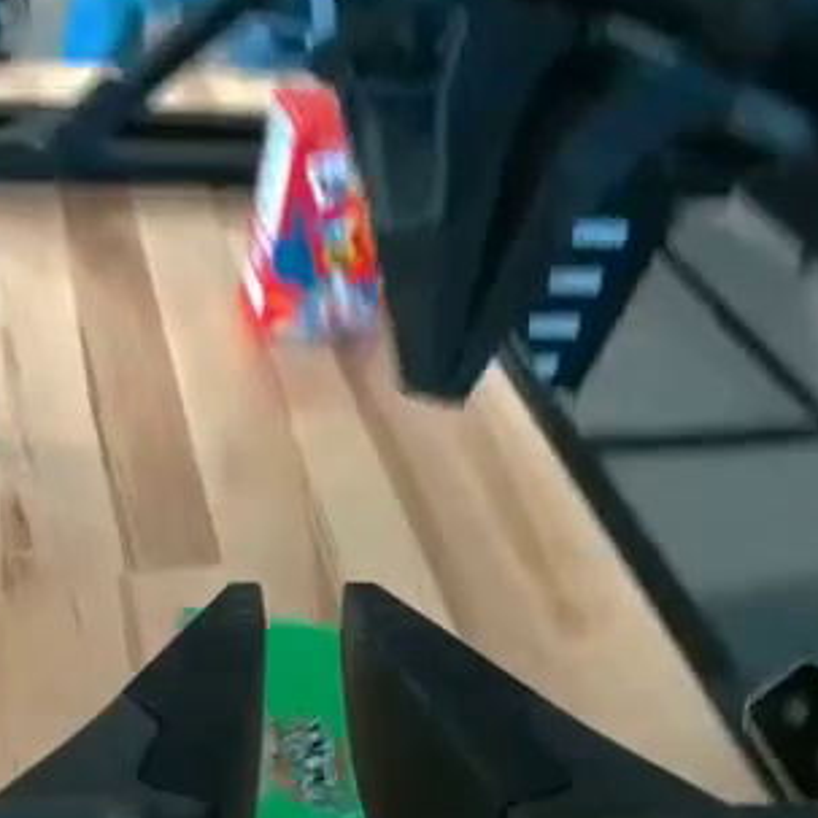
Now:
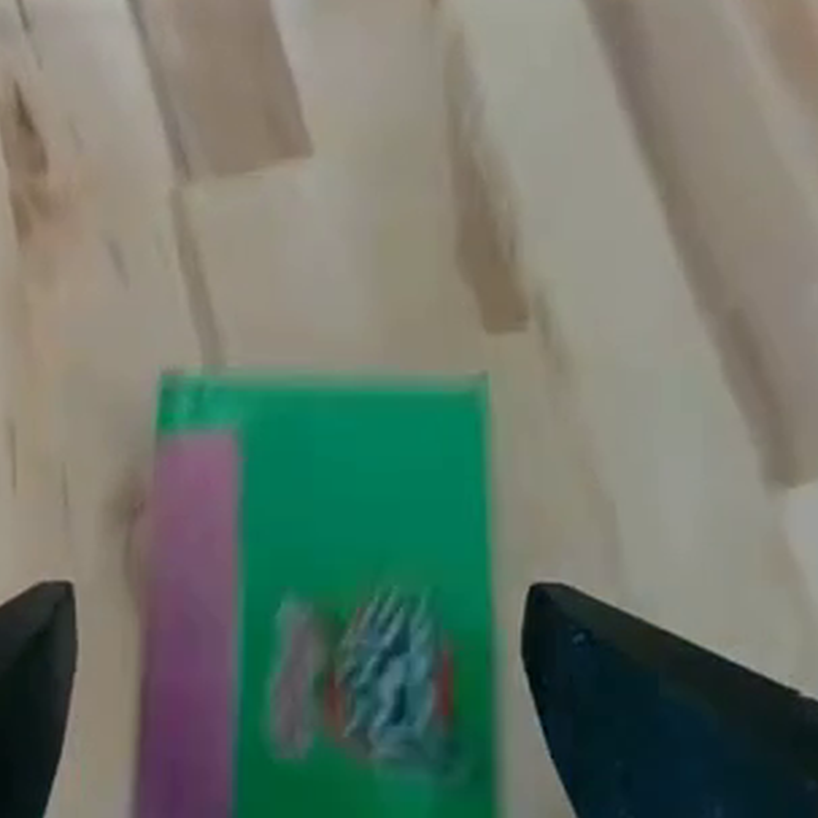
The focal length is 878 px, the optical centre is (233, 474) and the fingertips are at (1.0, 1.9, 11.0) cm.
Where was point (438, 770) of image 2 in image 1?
[337, 809]
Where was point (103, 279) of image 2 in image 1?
[66, 629]
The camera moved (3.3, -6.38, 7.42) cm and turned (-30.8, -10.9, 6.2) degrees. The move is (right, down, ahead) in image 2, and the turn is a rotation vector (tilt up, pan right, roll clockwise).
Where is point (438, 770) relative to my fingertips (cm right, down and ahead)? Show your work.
Same point in image 1: (337, 809)
Lens distortion: small
Corrected for the turn = (337, 809) rotated by (30.8, 10.9, -6.2) degrees = (516, 301)
Disparity in y = 301 - 770 = -469 px
Pixels from centre = 301 - 474 = -173 px
Depth = (focal length · move down - pixels from centre · move ahead) / disparity = (878 · (-6.38) - (-173) · 7.42) / (-469) = (-5601.64 - (-1283.66)) / (-469) = -4317.98 / (-469) = 9.2 cm
Right of the camera = (x - centre x) · depth / focal length = (438 - 233) · 9.2 / 878 = 2.1 cm
Down from the camera = (y - centre y) · depth / focal length = (770 - 474) · 9.2 / 878 = 3.1 cm
From the fingertips = (right, down, depth) - fingertips = (2.1, 3.1, 9.2) - (1.0, 1.9, 11.0) = (1.1, 1.2, -1.8) cm
If I closed now, would that point be between the fingertips? yes
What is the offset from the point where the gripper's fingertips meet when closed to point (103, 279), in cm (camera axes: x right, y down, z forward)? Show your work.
Same point in image 1: (66, 629)
Lens distortion: small
Corrected for the turn = (66, 629) rotated by (30.8, 10.9, -6.2) degrees = (226, 151)
Disparity in y = 151 - 279 = -128 px
Pixels from centre = 151 - 474 = -323 px
Depth = (focal length · move down - pixels from centre · move ahead) / disparity = (878 · (-6.38) - (-323) · 7.42) / (-128) = (-5601.64 - (-2396.66)) / (-128) = -3204.98 / (-128) = 25.0 cm
Right of the camera = (x - centre x) · depth / focal length = (103 - 233) · 25.0 / 878 = -3.7 cm
Down from the camera = (y - centre y) · depth / focal length = (279 - 474) · 25.0 / 878 = -5.6 cm
From the fingertips = (right, down, depth) - fingertips = (-3.7, -5.6, 25.0) - (1.0, 1.9, 11.0) = (-4.7, -7.5, 14.0) cm
If I closed now, would that point be between the fingertips? no
